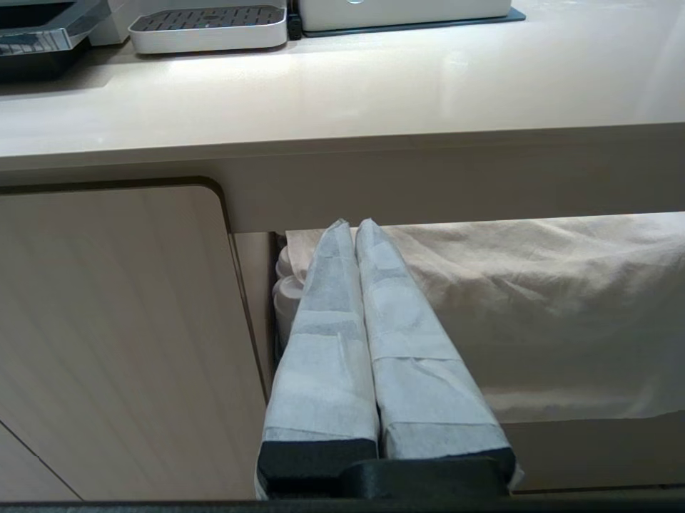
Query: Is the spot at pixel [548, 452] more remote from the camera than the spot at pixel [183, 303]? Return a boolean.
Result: true
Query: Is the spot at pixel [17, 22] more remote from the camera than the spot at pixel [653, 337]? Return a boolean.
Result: false
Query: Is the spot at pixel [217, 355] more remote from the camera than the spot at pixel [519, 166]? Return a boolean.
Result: true
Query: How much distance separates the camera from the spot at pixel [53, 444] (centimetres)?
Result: 72.2 cm
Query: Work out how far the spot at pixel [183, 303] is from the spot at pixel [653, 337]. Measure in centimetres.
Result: 70.8 cm
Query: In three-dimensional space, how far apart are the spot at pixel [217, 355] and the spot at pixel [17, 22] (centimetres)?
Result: 44.2 cm
